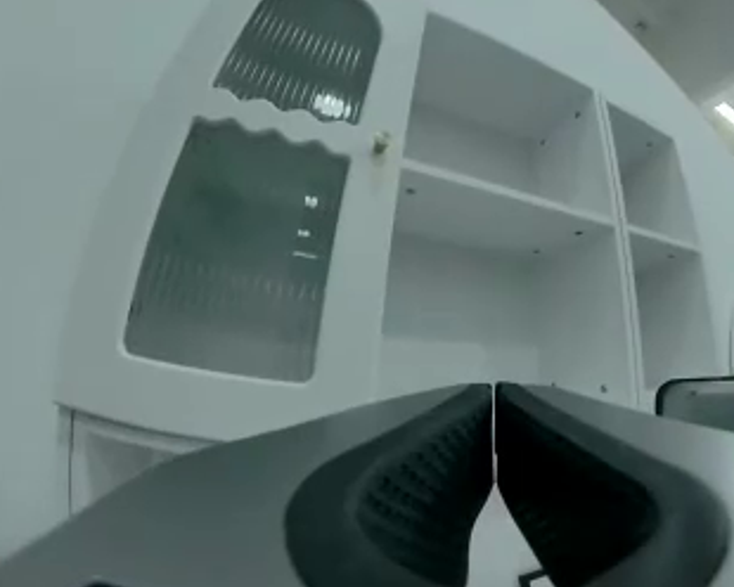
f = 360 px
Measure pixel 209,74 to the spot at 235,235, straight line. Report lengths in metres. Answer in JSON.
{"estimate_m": 0.199}
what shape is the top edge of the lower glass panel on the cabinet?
wavy, like scallops
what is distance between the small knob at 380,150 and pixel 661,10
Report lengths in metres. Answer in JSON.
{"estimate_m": 5.470}
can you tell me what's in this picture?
a dark two-fingered gripper is in front of a white cabinet with an open glass-paneled door and empty shelves.
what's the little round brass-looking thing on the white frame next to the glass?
it's a small knob for the cabinet door.
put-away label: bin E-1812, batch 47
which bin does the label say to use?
the label says bin E-1812.
